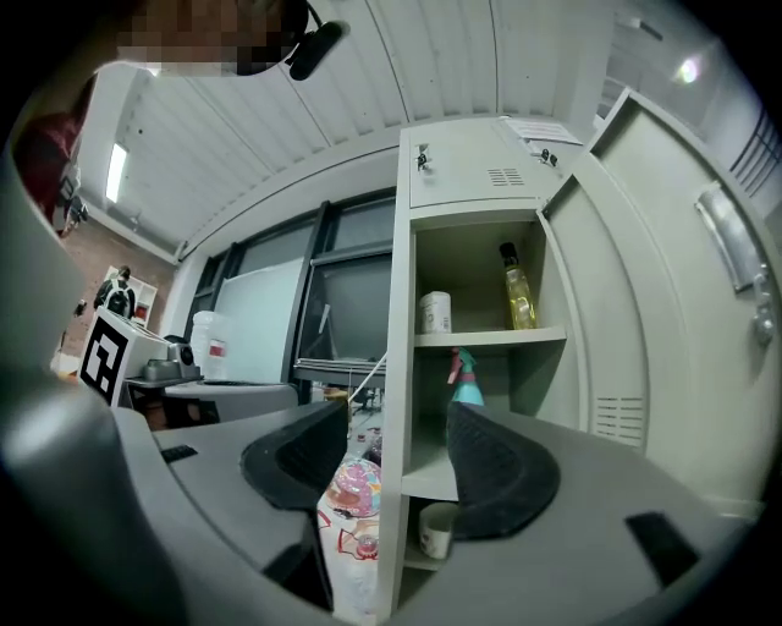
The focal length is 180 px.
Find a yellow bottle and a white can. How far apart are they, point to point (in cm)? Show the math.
Yellow bottle: at (517, 287), depth ≈ 32.2 cm
White can: at (434, 314), depth ≈ 32.8 cm
Difference in the image plane ≈ 17.9 cm
Depth difference = 32.8 − 32.2 = 0.6 cm
Straight-line distance = √(difference in the image plane² + depth difference²) = √(17.9² + 0.6²) = 17.9 cm
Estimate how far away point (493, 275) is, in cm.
53.4
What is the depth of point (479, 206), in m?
0.299
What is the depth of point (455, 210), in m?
0.311
